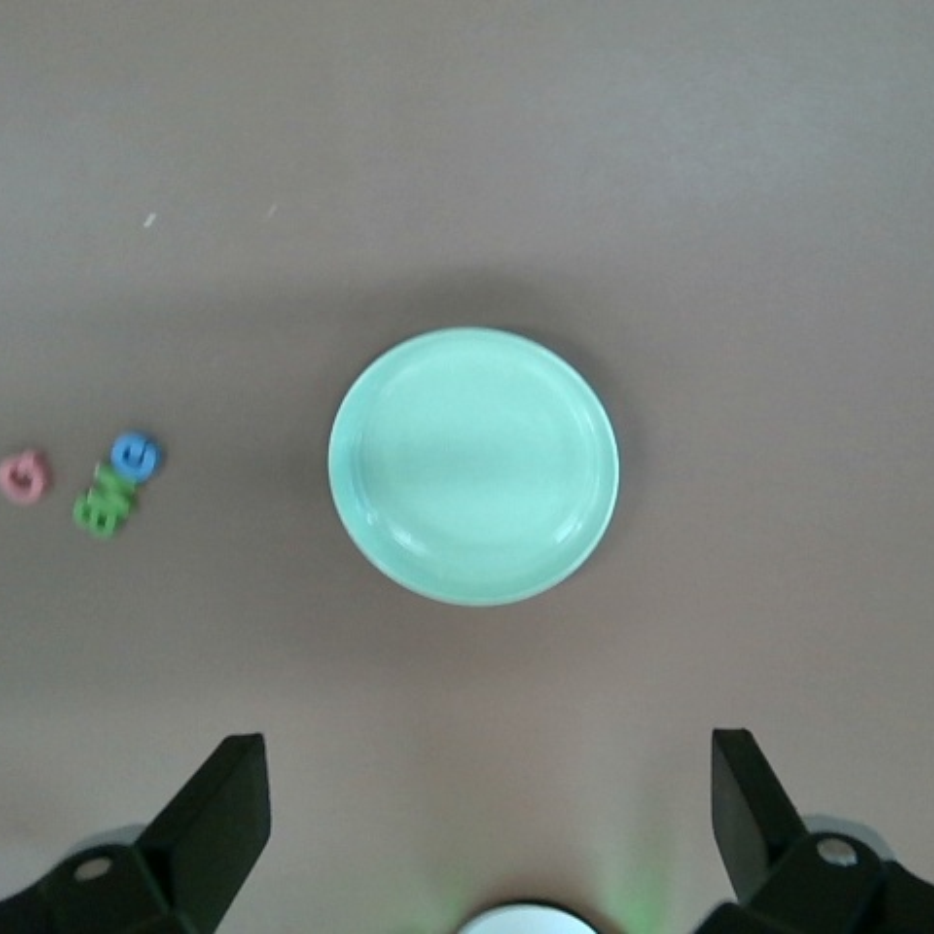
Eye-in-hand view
Whether the green plate near (471,448) is to the gripper's right. Write 1 for yes and 0 for no.
0

Which one, up or down in the camera frame, makes the tool point straight at the green plate near (471,448)?
up

Would moving the gripper 19 cm in its pointing direction leave it still before the green plate near (471,448)? Write 1 for yes and 0 for no.
1

